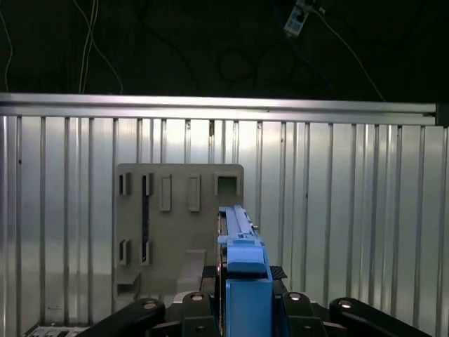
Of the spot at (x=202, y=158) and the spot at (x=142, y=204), the spot at (x=202, y=158) is lower.
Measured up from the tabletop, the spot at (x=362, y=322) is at 0.367 m.
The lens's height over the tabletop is 0.466 m.
